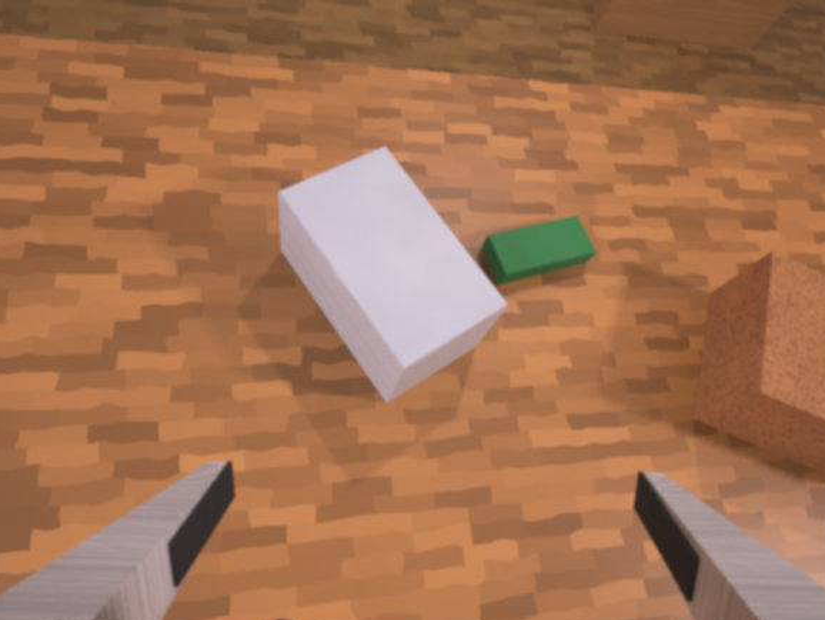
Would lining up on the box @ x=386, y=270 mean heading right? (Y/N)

N.

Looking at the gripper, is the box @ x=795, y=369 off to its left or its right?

right

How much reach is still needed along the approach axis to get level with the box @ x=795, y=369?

22.6 centimeters.

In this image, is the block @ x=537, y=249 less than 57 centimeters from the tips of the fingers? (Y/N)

Y.

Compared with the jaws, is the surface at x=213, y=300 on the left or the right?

Should be left.

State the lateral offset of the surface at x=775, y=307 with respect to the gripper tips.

Around 22.6 centimeters to the right.

